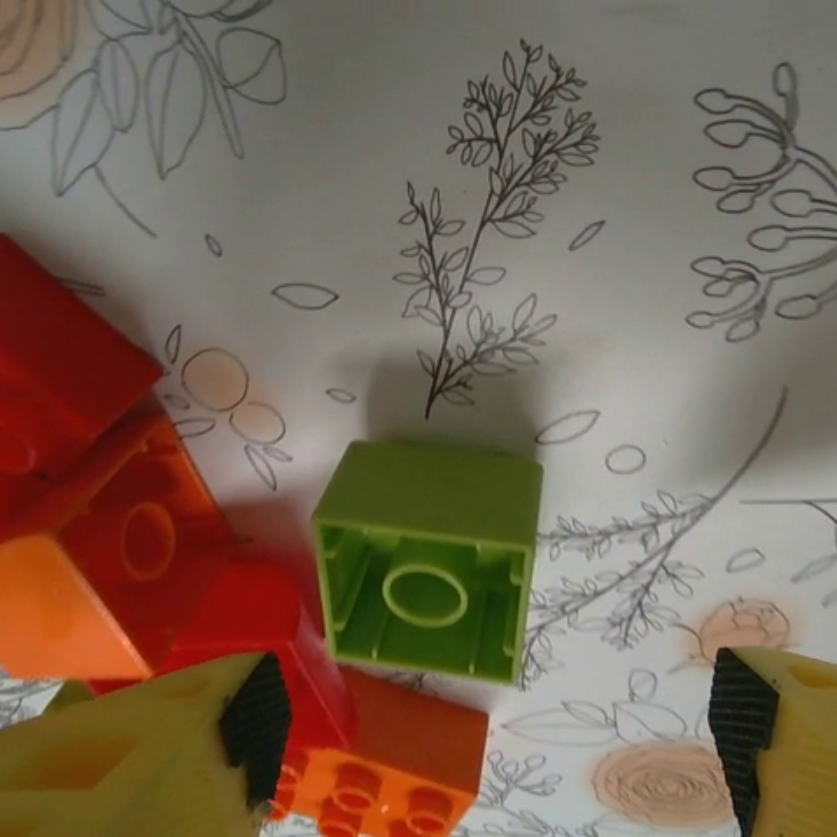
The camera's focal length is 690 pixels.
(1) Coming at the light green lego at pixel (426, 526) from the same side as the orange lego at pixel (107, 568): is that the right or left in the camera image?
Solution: Left.
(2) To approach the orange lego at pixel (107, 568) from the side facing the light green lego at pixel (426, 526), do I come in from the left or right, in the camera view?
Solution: Right.
